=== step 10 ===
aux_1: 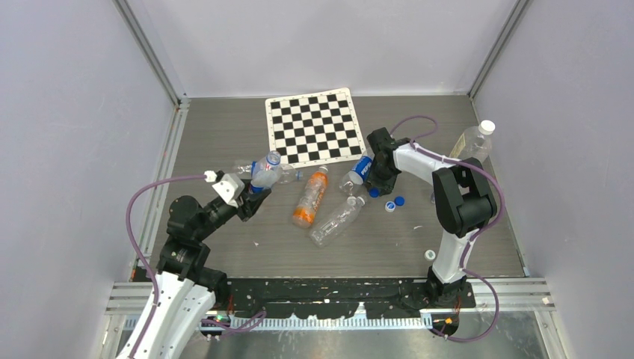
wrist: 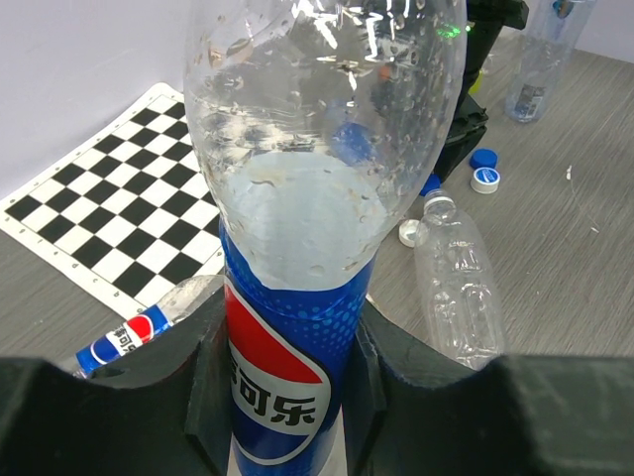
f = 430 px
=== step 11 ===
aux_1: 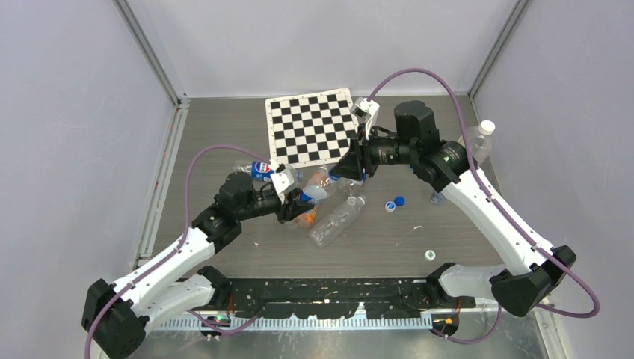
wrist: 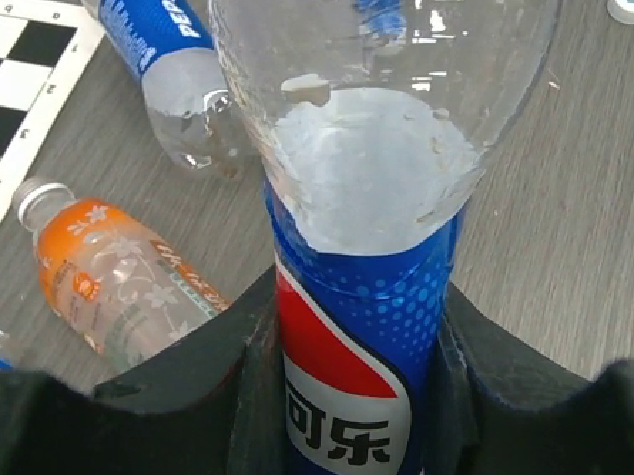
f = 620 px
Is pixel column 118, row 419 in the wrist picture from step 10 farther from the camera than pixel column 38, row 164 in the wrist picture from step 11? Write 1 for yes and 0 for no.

0

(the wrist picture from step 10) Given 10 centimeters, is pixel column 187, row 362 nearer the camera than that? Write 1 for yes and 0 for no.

1

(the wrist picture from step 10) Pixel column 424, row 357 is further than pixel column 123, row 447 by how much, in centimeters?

3.1 centimeters.

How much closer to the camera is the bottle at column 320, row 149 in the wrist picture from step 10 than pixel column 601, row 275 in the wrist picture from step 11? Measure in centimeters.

27.8 centimeters.

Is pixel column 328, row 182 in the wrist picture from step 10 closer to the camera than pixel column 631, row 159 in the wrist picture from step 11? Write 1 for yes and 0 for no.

1

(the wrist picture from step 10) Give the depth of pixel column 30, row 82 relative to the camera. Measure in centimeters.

54.3 centimeters.

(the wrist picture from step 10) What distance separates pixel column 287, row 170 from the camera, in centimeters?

7.6 centimeters.

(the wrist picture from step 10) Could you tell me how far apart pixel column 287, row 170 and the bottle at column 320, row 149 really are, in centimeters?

0.7 centimeters.

